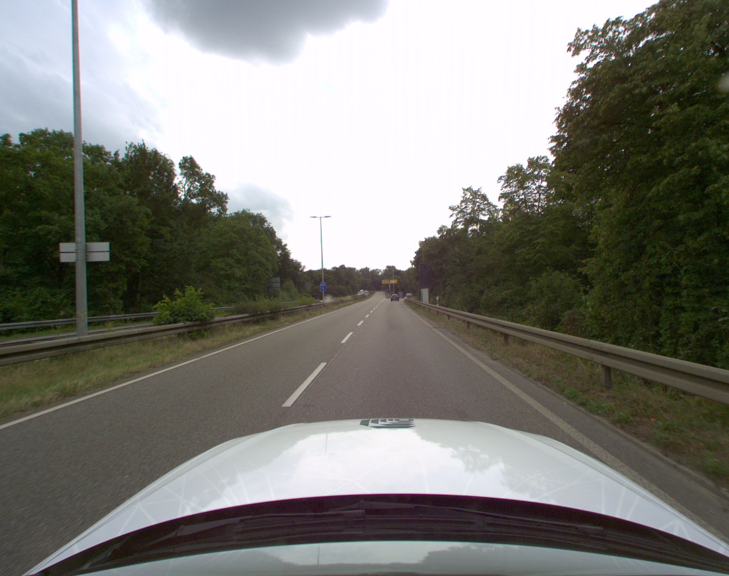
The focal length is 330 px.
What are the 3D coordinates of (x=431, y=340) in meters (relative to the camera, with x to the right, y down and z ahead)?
(2.19, 1.67, 10.55)

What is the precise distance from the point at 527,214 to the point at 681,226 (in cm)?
1831

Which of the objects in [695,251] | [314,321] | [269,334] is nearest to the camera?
[695,251]

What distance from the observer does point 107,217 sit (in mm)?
24693

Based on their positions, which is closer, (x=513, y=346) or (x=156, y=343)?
(x=513, y=346)

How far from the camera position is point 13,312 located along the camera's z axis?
68.3 ft

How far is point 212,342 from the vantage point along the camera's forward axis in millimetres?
10199

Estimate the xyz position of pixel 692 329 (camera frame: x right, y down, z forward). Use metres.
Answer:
(7.44, 0.92, 7.06)

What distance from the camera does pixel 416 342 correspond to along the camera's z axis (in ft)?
33.2

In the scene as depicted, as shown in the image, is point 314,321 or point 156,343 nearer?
point 156,343

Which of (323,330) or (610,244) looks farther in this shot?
(323,330)

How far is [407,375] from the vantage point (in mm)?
6086

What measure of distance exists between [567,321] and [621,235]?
602 cm

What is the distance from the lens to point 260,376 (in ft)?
20.6

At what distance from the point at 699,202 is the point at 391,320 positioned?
13.7m

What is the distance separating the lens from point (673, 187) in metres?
7.10

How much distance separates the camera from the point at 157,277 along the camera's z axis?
35539 mm

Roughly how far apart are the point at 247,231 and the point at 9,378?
52889mm

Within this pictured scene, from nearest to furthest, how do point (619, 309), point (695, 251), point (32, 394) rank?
point (32, 394) < point (695, 251) < point (619, 309)

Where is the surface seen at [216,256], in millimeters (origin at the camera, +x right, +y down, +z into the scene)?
(-23919, -5041, 55352)

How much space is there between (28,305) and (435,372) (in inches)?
1067

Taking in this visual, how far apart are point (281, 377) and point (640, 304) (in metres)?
8.91

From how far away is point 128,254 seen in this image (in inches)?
1020
